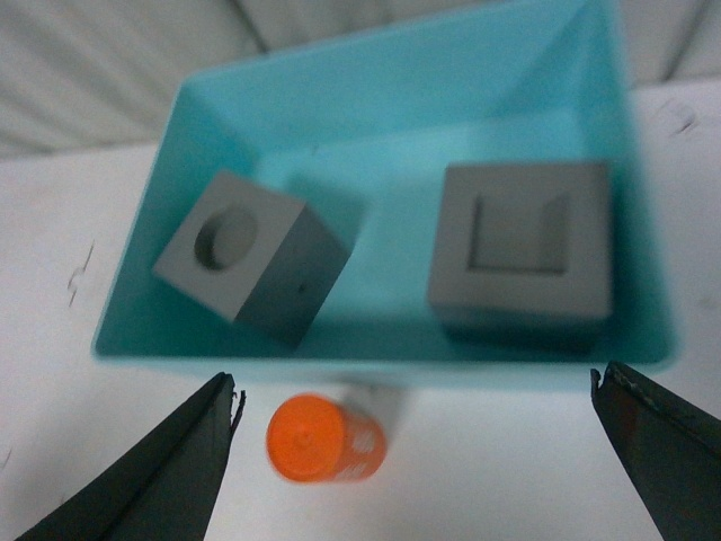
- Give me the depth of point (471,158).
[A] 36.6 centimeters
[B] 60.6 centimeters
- [A]
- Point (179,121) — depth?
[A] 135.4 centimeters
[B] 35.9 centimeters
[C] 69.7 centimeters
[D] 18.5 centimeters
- [B]
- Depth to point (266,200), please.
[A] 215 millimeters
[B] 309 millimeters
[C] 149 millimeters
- [B]
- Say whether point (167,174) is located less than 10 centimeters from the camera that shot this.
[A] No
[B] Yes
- [A]
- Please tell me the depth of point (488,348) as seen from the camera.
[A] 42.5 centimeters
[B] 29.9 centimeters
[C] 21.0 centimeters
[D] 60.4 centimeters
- [B]
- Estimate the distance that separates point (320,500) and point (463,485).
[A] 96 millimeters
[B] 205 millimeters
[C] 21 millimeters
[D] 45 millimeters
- [A]
